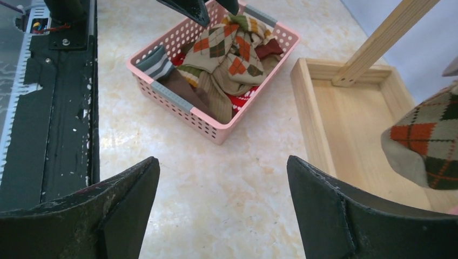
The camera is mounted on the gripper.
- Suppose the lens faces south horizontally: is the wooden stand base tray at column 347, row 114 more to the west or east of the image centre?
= west
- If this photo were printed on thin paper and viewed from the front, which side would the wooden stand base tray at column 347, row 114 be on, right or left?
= right
